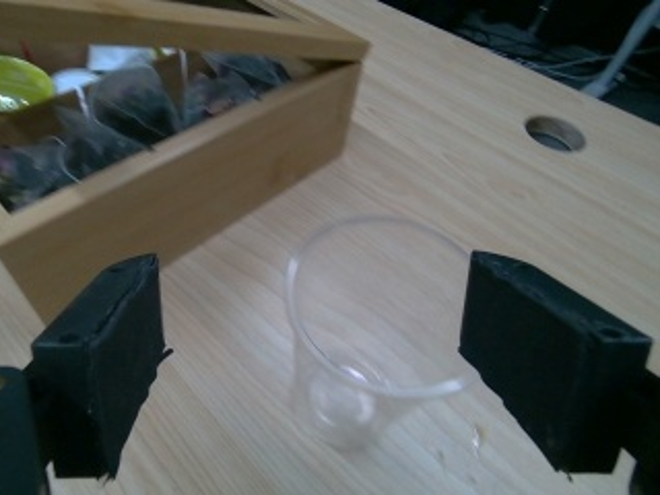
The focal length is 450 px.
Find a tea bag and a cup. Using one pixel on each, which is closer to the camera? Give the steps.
Tea bag: at (215, 95), depth ≈ 26.8 cm
Cup: at (378, 269), depth ≈ 17.8 cm
Comparison: 17.8 < 26.8
Closer to the camera: cup
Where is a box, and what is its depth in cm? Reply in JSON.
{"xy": [159, 201], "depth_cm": 22.3}
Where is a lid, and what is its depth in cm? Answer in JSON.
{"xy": [242, 25], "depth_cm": 20.4}
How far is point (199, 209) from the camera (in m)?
0.250
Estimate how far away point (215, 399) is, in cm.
21.6
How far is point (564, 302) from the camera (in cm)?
7.5
